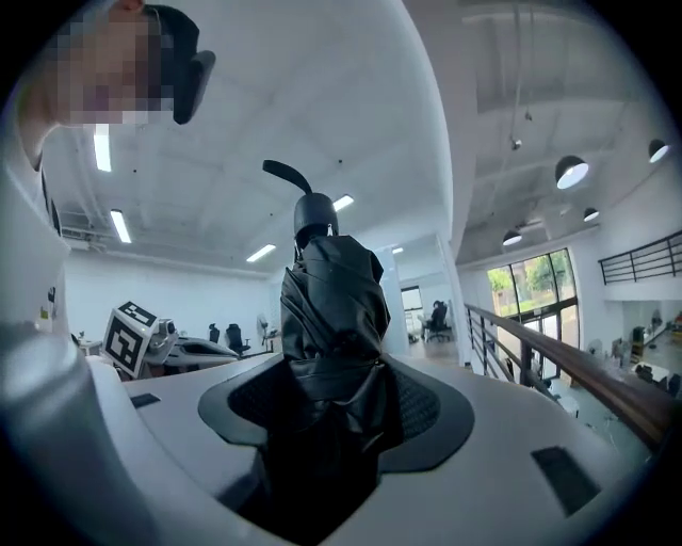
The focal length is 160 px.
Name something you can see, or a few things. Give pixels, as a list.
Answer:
- folded umbrella [331,300]

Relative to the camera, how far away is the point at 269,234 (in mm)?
4266

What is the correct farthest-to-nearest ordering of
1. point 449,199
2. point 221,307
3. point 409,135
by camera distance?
point 221,307 > point 409,135 > point 449,199

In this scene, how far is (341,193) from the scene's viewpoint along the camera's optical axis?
314.3 centimetres

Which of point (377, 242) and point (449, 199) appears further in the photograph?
point (377, 242)

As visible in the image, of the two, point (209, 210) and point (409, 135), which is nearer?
point (409, 135)

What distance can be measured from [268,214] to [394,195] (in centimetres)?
291.6

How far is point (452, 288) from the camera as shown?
2.40 m

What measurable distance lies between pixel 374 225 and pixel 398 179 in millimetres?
1060

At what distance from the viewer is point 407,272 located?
5.36 metres

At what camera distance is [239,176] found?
7.802 feet

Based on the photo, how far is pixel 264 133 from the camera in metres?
1.77

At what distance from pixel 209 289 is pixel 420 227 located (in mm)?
5637

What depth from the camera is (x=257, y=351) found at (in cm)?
442.3

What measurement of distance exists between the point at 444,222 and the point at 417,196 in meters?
0.79

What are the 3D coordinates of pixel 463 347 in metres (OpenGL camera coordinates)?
(2.027, -1.197, -2.168)

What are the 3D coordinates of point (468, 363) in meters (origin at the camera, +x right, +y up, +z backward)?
(2.089, -1.444, -2.037)

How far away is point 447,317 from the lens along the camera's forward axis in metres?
4.06
